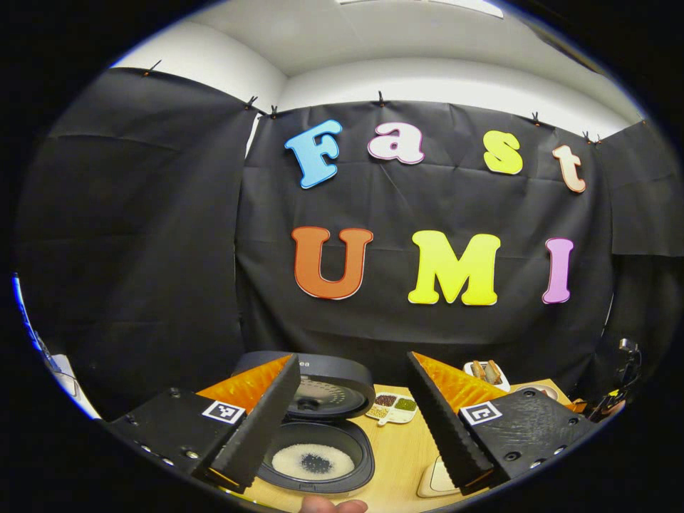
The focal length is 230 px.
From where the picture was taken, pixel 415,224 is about 763 millimeters away.
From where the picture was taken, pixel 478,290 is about 692 millimeters away.
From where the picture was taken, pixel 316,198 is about 859 millimeters away.
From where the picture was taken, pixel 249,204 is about 878 millimeters away.
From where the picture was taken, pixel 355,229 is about 811 millimeters away.
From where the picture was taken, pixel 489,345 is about 648 millimeters away.
